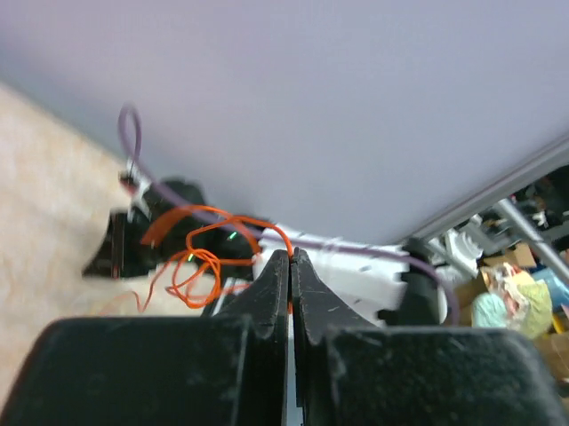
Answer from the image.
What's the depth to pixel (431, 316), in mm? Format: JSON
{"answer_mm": 364}
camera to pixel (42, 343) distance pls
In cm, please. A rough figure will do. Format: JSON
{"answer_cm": 3}
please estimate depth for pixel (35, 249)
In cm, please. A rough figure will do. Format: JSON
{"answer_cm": 54}
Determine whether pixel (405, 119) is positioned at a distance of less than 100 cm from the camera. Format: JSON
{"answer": true}
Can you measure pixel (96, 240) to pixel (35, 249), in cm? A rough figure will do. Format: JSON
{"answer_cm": 9}
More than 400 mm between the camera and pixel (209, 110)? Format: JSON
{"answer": true}
